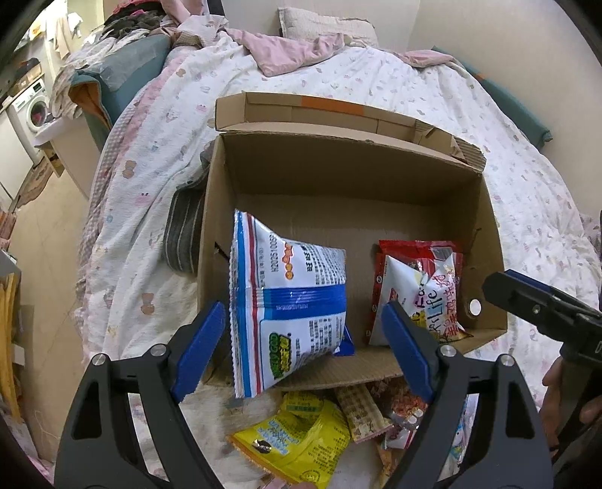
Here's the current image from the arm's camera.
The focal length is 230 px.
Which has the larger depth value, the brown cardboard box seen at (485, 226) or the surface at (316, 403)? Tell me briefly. My answer is the brown cardboard box seen at (485, 226).
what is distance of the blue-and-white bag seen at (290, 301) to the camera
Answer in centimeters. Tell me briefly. Approximately 12.2 cm.
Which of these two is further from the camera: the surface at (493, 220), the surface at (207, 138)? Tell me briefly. Probably the surface at (207, 138).
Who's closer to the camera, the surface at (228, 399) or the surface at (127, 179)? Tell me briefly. The nearer one is the surface at (228, 399).
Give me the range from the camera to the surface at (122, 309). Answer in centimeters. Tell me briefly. It's roughly 20.1 cm from the lens.
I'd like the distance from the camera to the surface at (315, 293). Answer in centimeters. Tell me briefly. 12.8 cm from the camera.
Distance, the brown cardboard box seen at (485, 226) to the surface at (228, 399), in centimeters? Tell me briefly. Looks like 31.9 cm.
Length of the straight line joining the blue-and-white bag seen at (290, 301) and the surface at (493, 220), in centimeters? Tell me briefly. They're about 23.0 cm apart.
